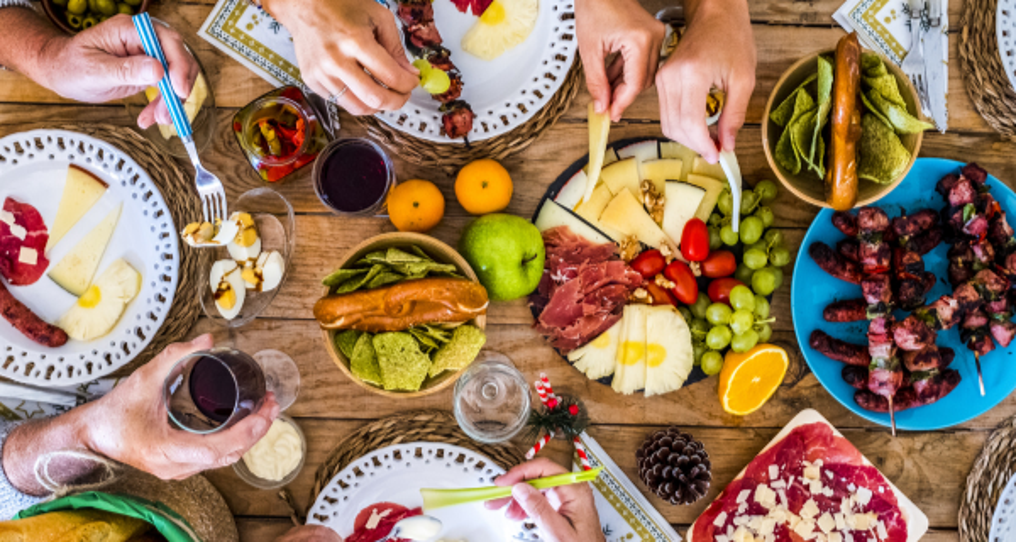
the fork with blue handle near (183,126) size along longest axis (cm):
22.9
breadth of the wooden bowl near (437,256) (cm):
16.4
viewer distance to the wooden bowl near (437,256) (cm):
75.9
